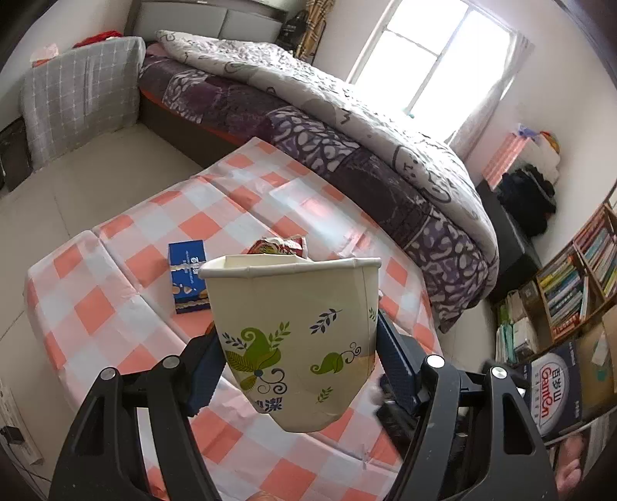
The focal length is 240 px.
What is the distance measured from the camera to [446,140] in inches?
74.41

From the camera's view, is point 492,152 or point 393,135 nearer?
point 393,135

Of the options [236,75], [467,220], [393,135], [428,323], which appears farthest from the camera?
[236,75]

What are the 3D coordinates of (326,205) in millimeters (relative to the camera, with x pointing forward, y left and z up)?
(534, -50, 114)

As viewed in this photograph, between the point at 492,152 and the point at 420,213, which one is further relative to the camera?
the point at 492,152

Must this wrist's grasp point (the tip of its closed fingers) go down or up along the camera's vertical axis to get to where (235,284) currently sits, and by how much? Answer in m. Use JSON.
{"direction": "up", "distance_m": 0.024}

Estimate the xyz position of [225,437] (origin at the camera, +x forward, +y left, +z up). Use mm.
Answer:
(207, 93, -214)

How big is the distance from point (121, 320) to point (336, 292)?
0.302m

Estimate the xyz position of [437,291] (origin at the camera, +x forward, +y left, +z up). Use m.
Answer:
(0.575, -0.365, -0.098)

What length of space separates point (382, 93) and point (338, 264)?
9.096 ft

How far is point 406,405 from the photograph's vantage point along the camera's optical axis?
67mm

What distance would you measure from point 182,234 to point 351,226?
348 millimetres

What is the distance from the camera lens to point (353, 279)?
9.3cm

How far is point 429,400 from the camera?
60 mm

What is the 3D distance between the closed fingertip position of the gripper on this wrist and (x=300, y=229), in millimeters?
332

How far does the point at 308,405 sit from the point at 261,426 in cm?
20.5

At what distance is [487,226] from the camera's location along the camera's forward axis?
1.858 ft

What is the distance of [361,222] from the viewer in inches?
21.64

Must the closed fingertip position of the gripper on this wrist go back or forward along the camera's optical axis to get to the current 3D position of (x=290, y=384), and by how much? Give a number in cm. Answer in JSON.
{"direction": "back", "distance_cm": 4.0}

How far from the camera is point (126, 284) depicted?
0.880ft

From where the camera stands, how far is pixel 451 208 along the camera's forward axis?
56.5 cm

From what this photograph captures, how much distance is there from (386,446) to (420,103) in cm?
274.5

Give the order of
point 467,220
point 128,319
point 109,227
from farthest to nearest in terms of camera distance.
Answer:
point 467,220 → point 109,227 → point 128,319

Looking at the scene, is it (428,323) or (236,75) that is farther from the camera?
(236,75)

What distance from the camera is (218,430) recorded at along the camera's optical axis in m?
0.211

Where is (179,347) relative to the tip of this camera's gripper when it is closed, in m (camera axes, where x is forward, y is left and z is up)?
(0.125, 0.157, -0.081)
